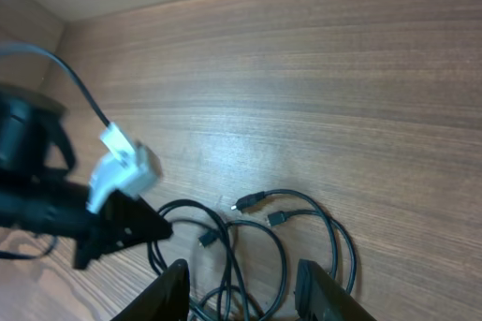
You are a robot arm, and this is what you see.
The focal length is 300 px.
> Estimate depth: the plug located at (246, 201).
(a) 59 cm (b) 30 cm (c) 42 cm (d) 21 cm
(c)
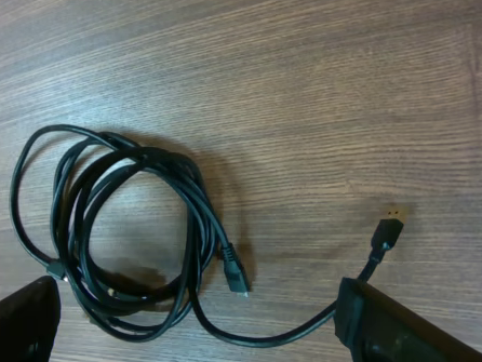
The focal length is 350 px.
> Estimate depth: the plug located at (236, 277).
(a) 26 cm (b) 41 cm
(a)
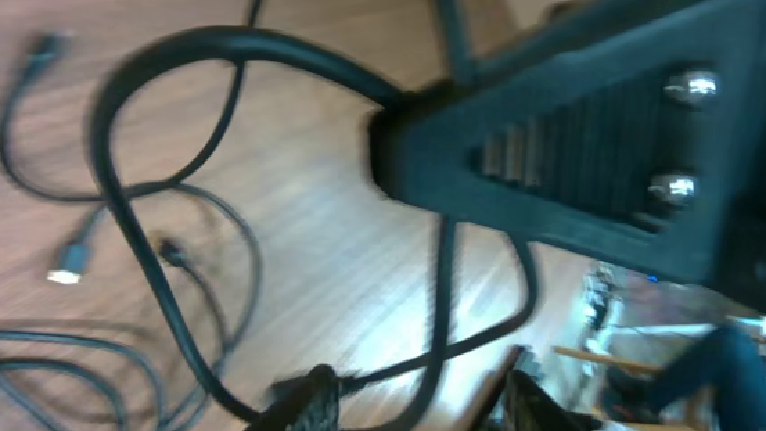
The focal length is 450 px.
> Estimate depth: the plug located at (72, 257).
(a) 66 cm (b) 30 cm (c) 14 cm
(b)
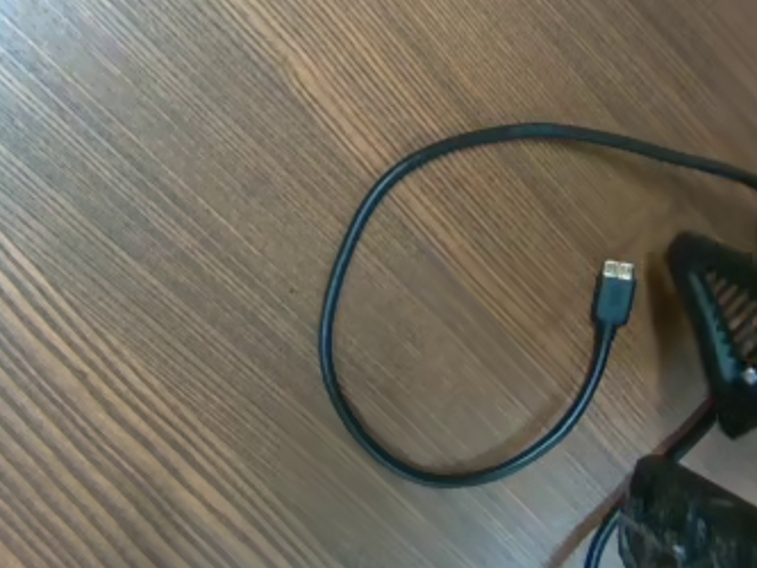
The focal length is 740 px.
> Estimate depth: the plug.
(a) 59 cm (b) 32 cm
(b)
